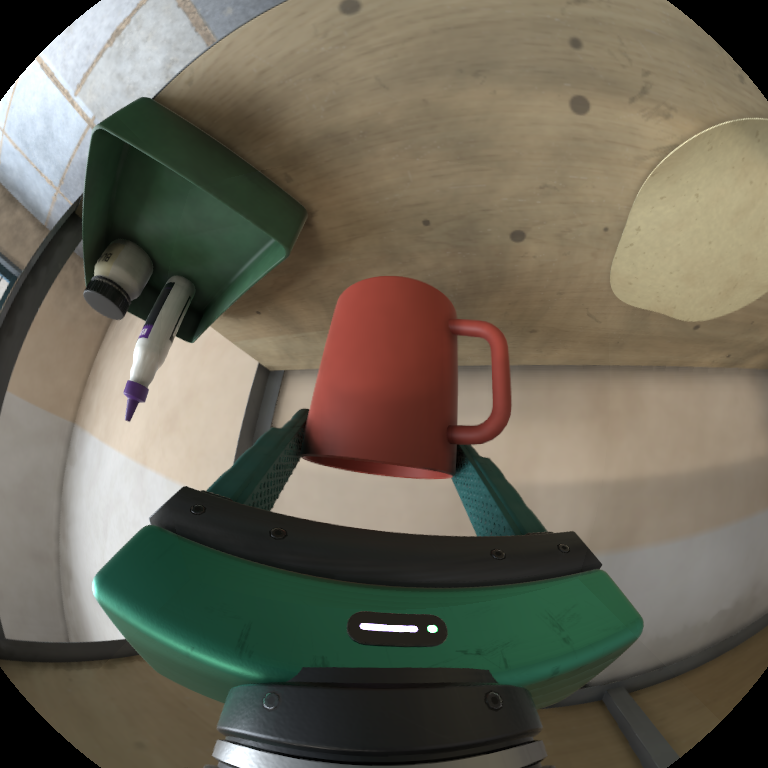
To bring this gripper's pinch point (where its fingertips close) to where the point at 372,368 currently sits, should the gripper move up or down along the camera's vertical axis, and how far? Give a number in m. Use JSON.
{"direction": "up", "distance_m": 0.046}

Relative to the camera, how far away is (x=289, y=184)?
6.66 inches

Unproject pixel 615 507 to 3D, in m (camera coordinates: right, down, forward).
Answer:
(0.310, 0.166, 0.272)

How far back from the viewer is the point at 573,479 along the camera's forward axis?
0.31 meters

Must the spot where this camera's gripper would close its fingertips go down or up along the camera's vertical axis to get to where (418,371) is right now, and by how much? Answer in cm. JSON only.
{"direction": "up", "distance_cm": 4.4}

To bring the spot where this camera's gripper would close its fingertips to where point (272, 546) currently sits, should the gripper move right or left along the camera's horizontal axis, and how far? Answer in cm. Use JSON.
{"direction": "left", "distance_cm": 2.4}

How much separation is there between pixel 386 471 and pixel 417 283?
14.5 cm

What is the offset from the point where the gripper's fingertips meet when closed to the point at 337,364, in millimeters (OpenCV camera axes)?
(-24, -49, -41)

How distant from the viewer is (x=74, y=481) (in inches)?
29.94

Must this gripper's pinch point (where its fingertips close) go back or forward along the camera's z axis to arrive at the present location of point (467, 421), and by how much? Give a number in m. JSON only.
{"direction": "forward", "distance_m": 0.183}

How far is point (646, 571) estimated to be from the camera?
0.21m

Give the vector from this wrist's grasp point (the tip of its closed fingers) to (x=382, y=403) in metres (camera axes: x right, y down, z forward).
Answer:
(0.002, -0.028, -0.060)

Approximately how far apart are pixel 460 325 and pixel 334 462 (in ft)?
0.45

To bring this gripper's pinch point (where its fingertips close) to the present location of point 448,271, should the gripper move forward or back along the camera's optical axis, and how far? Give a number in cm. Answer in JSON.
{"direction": "forward", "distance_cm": 3.8}

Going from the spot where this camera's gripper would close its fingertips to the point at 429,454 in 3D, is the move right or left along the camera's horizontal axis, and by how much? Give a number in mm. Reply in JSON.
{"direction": "right", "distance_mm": 26}

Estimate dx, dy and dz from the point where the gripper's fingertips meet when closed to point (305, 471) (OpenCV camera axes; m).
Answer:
(-0.122, 0.102, 0.227)

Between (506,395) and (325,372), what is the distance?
10.5 centimetres

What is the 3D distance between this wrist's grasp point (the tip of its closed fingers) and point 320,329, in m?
0.21

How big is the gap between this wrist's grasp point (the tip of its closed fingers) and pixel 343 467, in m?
0.04

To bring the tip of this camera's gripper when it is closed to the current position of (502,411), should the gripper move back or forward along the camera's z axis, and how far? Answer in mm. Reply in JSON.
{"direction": "back", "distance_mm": 64}
